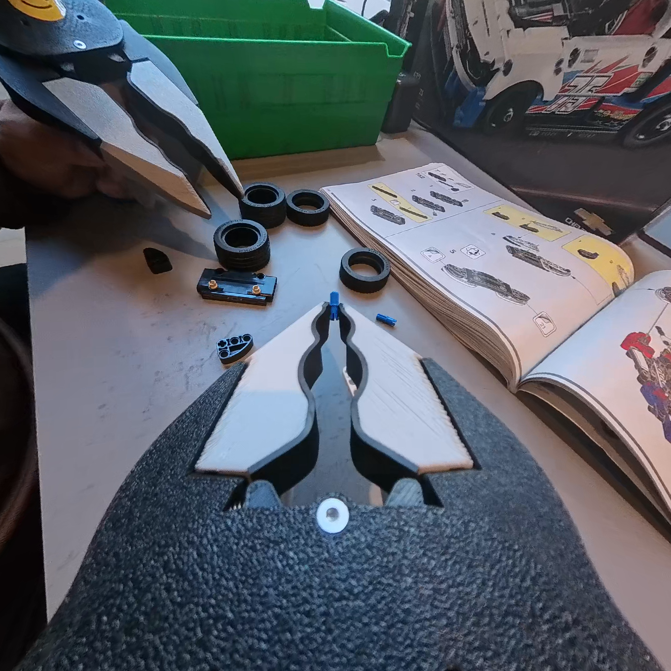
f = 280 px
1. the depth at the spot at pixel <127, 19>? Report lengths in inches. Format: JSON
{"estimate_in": 13.0}
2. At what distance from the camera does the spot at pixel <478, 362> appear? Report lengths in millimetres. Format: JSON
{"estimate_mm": 212}
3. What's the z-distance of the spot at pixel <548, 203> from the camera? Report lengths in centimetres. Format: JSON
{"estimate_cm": 33.3}
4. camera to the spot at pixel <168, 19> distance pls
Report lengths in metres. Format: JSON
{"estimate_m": 0.344}
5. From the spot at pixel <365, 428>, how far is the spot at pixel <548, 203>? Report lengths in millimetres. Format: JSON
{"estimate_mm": 399}
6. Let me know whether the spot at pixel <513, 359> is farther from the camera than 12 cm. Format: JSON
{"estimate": true}
